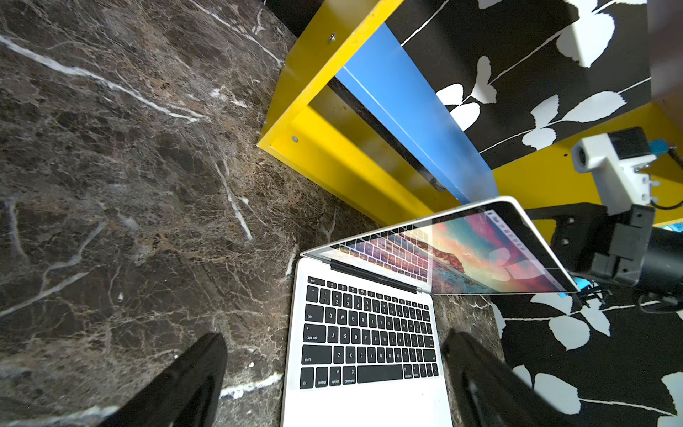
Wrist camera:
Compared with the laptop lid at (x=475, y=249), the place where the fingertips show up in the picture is lower.
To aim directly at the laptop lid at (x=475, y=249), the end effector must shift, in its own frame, down.
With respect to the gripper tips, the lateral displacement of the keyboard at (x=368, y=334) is 4.4 centimetres to the right.
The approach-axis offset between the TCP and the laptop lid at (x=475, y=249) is 10.4 centimetres.
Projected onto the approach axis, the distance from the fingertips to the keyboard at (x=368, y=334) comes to 14.7 centimetres.
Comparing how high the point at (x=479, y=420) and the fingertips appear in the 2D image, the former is lower.
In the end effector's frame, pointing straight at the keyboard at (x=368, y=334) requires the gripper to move down.
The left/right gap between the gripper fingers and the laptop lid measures 11.9 centimetres to the right.
